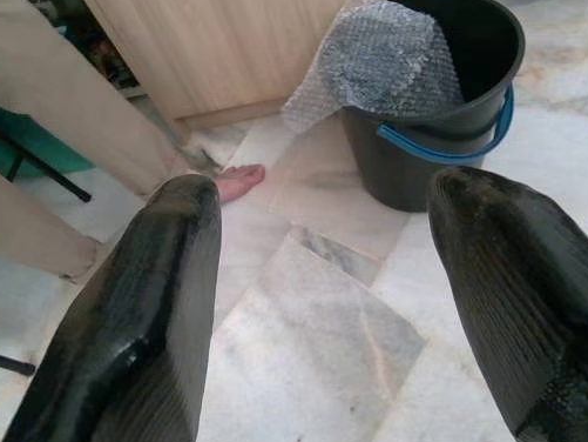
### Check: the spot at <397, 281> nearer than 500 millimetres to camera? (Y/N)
N.

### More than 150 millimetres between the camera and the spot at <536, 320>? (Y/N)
N.

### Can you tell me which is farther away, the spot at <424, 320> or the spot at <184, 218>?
The spot at <424, 320>.

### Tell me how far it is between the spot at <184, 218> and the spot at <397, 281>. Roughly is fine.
768 millimetres.

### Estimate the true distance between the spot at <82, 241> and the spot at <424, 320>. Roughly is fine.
600 millimetres.

